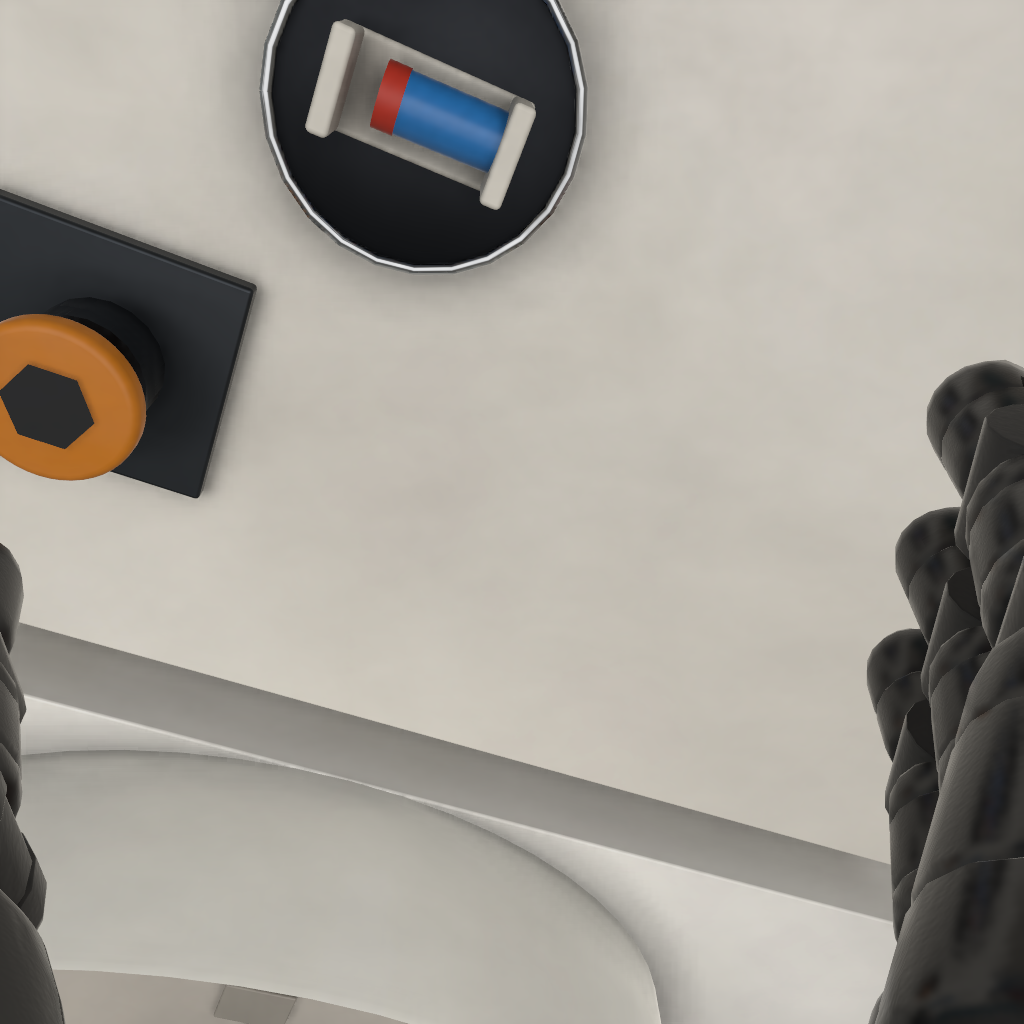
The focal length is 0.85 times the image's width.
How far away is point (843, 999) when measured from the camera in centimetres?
65.8

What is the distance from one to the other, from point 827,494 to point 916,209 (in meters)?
0.14

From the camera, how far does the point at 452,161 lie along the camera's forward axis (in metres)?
0.33

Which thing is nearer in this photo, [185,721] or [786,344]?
[786,344]

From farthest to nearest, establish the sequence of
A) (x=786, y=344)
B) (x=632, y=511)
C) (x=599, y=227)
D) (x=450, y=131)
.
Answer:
(x=632, y=511) > (x=786, y=344) > (x=599, y=227) > (x=450, y=131)

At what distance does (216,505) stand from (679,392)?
0.23m

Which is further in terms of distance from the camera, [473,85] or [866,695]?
[866,695]

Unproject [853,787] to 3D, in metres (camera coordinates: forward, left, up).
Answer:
(0.547, -0.212, -0.171)

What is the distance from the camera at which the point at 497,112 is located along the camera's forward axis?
307 millimetres

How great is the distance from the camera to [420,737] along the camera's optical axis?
1.925 feet

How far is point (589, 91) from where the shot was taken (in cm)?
34.9

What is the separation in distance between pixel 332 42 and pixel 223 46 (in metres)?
0.08

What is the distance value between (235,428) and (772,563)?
280 millimetres

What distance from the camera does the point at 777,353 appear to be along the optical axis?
0.41 m

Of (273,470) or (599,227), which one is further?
(273,470)

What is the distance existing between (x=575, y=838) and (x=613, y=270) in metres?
0.36

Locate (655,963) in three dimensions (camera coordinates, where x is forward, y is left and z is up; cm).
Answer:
(63.0, -10.3, -32.4)

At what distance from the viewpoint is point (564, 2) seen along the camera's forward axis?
13.14 inches

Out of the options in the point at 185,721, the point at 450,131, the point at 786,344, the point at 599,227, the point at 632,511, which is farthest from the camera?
the point at 185,721

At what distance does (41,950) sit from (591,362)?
354 millimetres

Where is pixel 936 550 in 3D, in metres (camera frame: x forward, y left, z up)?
(0.126, -0.061, -0.005)

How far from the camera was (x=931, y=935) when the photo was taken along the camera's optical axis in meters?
0.05

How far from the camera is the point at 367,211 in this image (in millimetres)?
342
